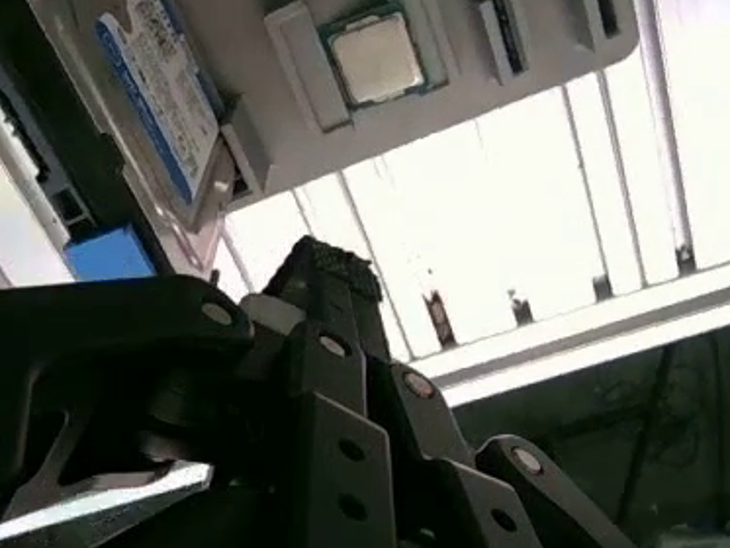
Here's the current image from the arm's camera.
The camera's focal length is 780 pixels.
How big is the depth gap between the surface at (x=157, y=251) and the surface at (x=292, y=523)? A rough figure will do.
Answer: Around 130 millimeters.
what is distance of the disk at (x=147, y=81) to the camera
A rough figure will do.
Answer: Around 238 millimeters.
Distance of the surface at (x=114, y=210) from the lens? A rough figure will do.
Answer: Around 200 millimeters.
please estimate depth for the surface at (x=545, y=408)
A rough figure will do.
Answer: Around 1454 millimeters.
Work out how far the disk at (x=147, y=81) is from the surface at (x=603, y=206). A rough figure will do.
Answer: Around 228 millimeters.
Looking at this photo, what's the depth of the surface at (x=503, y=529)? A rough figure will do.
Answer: Around 93 millimeters.
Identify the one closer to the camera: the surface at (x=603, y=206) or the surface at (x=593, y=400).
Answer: The surface at (x=603, y=206).
